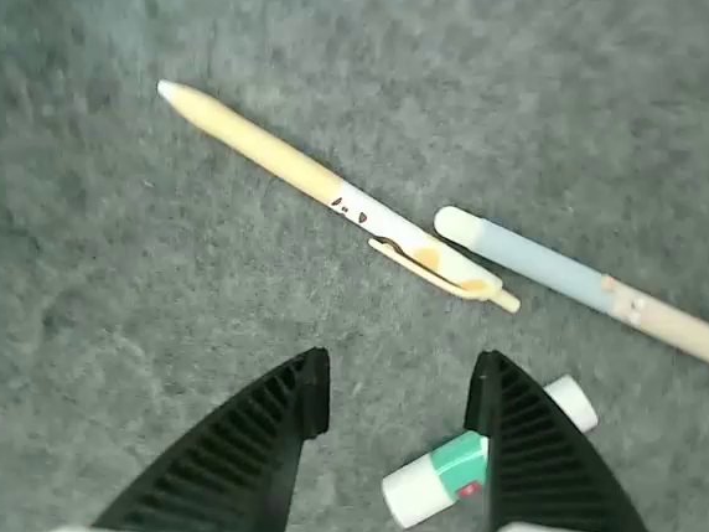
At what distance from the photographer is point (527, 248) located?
19.7 cm

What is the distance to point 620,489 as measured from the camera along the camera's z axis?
0.09m

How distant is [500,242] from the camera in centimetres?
19.6

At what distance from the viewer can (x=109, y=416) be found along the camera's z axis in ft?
0.69

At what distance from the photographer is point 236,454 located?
96 mm

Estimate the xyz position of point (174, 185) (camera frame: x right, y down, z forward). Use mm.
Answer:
(-63, -28, 200)

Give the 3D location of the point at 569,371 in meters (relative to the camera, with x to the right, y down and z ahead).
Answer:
(0.083, 0.041, 0.213)

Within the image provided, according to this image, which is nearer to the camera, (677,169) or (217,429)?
(217,429)

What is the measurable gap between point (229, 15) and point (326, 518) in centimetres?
18.9

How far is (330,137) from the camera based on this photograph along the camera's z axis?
0.20 meters

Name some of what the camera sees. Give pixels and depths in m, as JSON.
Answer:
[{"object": "yellow pen", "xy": [327, 190], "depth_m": 0.194}, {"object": "small white-and-green tube", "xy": [456, 469], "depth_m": 0.200}, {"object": "blue-and-beige pen", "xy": [586, 283], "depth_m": 0.198}]

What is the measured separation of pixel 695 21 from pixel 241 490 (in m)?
0.22

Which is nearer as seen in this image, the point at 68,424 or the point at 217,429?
the point at 217,429

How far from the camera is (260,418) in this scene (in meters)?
0.11

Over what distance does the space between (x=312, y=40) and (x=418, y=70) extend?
3.8cm

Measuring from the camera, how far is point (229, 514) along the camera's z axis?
0.08 metres

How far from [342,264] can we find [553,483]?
0.421ft

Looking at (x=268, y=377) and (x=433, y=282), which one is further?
(x=433, y=282)
